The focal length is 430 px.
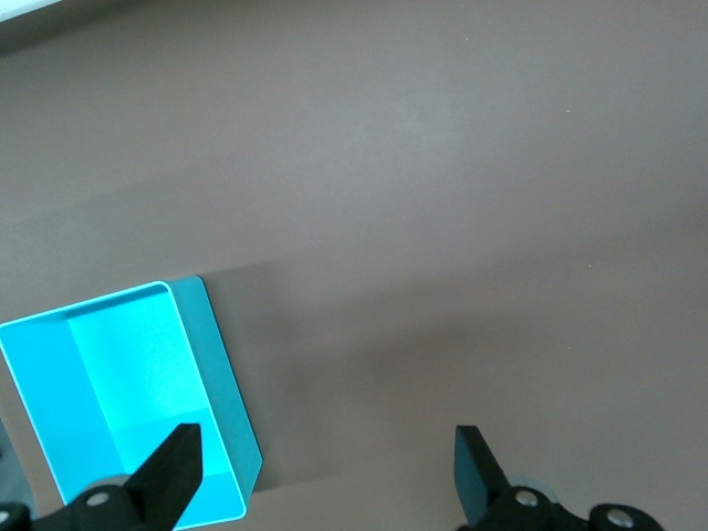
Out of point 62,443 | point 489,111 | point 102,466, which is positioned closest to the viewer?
point 489,111

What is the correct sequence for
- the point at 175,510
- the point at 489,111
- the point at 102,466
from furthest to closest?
1. the point at 102,466
2. the point at 489,111
3. the point at 175,510

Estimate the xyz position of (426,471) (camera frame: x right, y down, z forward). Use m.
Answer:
(0.101, 0.295, 0.624)

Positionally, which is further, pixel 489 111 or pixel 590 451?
pixel 590 451

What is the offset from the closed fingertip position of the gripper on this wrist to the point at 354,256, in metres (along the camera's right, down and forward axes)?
(0.006, -0.082, 0.422)

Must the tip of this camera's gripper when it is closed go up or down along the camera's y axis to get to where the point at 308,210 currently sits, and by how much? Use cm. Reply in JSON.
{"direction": "up", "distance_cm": 14.3}

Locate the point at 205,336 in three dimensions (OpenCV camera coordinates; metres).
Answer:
(-0.200, 0.088, 0.563)

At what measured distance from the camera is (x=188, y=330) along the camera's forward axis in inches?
20.47

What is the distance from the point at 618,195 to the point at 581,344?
20.2 cm

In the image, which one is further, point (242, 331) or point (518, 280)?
point (242, 331)

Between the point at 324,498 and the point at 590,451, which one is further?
the point at 324,498

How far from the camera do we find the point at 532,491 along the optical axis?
0.353 feet

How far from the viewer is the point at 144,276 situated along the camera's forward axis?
618 millimetres

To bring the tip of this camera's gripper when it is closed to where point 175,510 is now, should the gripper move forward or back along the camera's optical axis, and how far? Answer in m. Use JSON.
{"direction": "back", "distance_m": 0.034}

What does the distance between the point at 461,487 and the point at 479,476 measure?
25 millimetres

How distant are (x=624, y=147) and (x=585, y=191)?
0.229ft

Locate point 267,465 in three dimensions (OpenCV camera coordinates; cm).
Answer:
(-13.7, 29.5, 64.6)

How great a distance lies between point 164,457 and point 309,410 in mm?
524

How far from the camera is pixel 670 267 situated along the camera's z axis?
55.1cm

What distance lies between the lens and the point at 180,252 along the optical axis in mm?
607

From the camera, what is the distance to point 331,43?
0.548 m

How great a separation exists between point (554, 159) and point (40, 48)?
705mm

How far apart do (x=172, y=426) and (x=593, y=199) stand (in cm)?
67.8

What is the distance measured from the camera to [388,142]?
56.0cm

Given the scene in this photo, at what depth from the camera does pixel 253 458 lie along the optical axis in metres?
0.610

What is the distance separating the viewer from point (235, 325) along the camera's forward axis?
61.6cm

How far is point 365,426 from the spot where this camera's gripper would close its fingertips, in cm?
48.7
